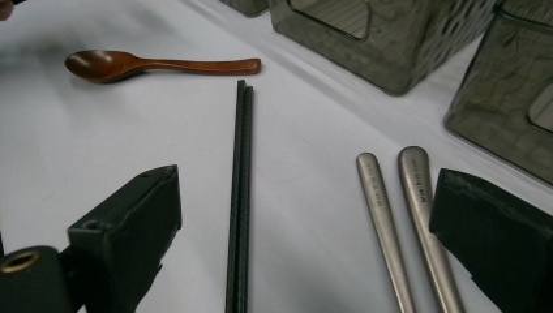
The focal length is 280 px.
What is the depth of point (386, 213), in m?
0.154
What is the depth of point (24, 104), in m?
0.263
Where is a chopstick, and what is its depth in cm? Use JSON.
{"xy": [239, 230], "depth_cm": 16.0}
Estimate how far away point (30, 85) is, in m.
0.281
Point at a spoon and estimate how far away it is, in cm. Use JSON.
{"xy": [98, 65], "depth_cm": 25.4}
